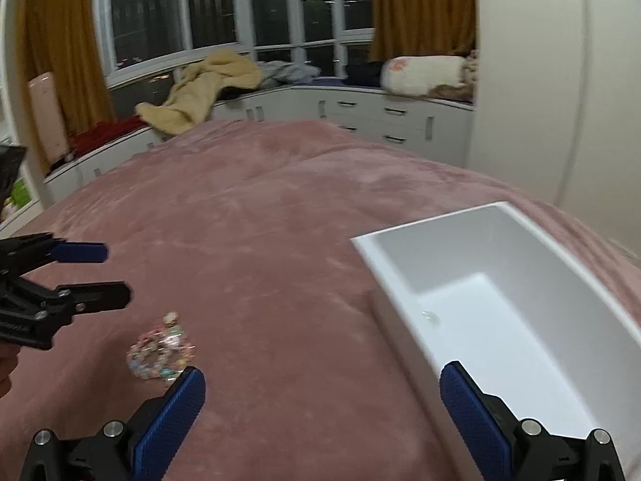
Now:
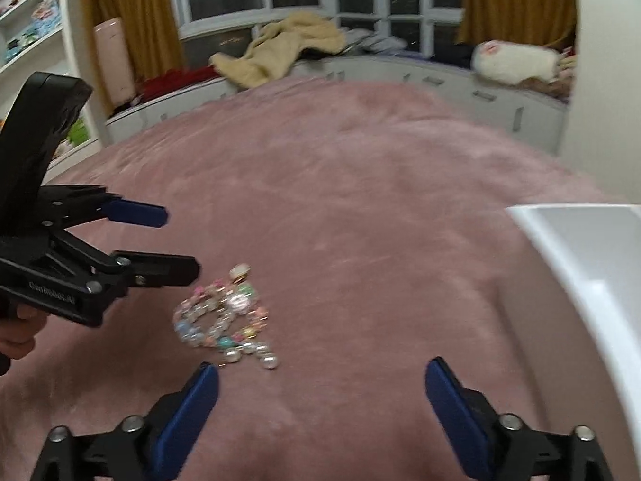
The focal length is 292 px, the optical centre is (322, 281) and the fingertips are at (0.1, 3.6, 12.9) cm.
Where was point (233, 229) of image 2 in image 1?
[163, 284]
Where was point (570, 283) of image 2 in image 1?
[393, 297]
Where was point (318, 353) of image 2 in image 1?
[231, 370]
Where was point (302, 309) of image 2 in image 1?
[217, 340]
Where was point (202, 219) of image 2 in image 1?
[138, 278]
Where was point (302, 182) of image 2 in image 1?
[213, 235]
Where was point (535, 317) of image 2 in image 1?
[390, 321]
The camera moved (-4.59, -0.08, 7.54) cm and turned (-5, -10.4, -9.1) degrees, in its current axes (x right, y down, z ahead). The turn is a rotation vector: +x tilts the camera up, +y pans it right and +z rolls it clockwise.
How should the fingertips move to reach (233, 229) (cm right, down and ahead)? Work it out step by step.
Match in image 1: (163, 284)
Lens distortion: too large to triangulate
Depth: about 29.9 cm
Right of the camera: about -9.5 cm
Down from the camera: about -5.6 cm
From the fingertips = (right, down, depth) - fingertips = (-9.5, -5.6, 29.9) - (0.1, 3.6, 12.9) = (-9.6, -9.2, 17.0) cm
Would closing now pinch that exact spot? no
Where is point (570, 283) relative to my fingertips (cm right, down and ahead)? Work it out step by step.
Match in image 1: (393, 297)
Lens distortion: too large to triangulate
Depth: about 11.0 cm
Right of the camera: about 12.7 cm
Down from the camera: about 0.1 cm
From the fingertips = (right, down, depth) - fingertips = (12.7, 0.1, 11.0) - (0.1, 3.6, 12.9) = (12.6, -3.5, -1.9) cm
Would closing now pinch that exact spot? no
